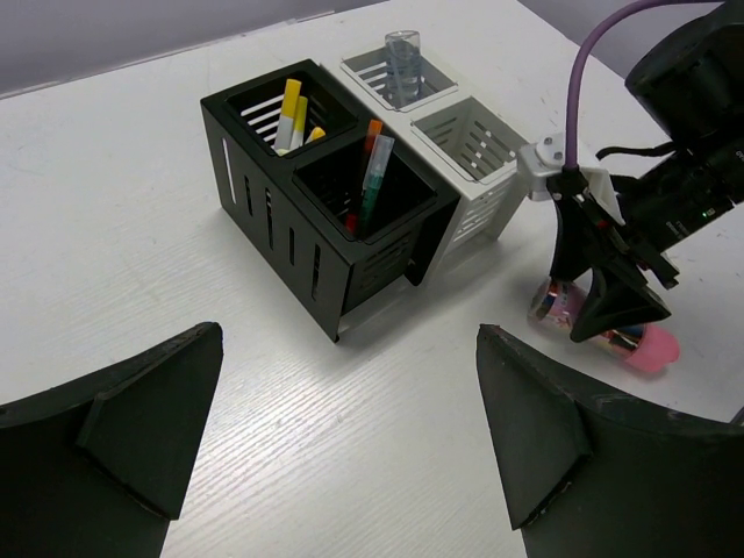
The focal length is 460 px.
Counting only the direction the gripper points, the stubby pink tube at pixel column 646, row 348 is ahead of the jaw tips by 5 in.
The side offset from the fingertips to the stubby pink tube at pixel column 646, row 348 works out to 10 in to the right.
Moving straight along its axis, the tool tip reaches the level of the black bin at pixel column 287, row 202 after 6 in.
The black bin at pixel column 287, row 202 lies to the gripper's left.
